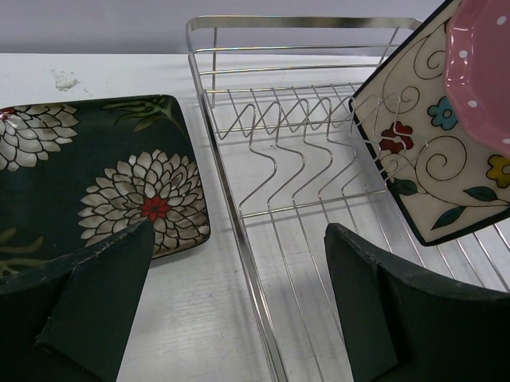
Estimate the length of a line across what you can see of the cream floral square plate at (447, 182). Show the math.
Real size: about 22.1 cm
Edge pixels: (402, 44), (462, 235)
Apparent size = sqrt((462 - 402)^2 + (235 - 44)^2) = 200 px
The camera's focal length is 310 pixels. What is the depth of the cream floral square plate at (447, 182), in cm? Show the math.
Distance = focal length * real size / apparent size = 310 * 22.1 / 200 = 34.3 cm
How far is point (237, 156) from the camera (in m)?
0.380
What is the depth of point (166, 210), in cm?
32.0
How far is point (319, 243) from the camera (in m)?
0.347
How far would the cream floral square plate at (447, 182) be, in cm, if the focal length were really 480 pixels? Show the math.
Distance = focal length * real size / apparent size = 480 * 22.1 / 200 = 53.0 cm
